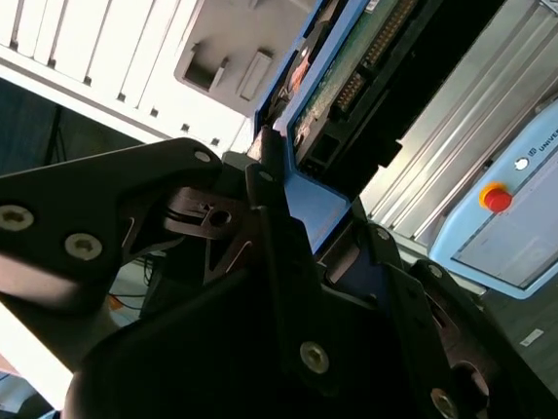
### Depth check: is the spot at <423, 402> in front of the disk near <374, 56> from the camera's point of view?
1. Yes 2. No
1

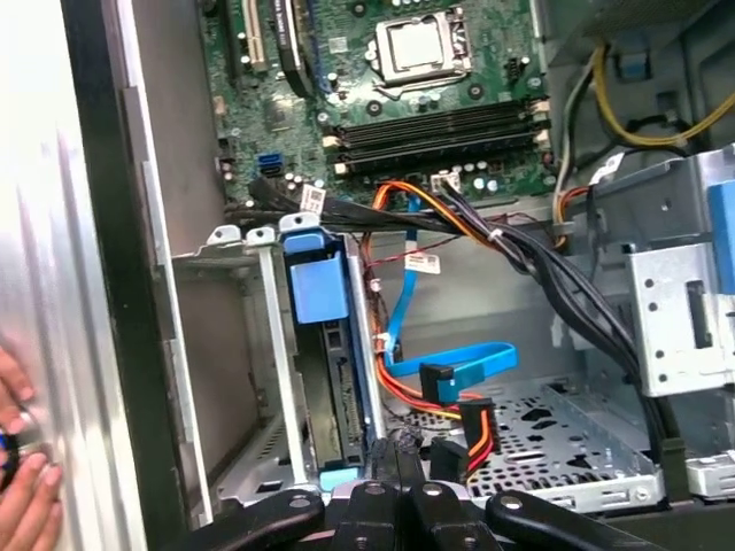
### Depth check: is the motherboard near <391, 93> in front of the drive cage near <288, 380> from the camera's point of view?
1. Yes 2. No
2

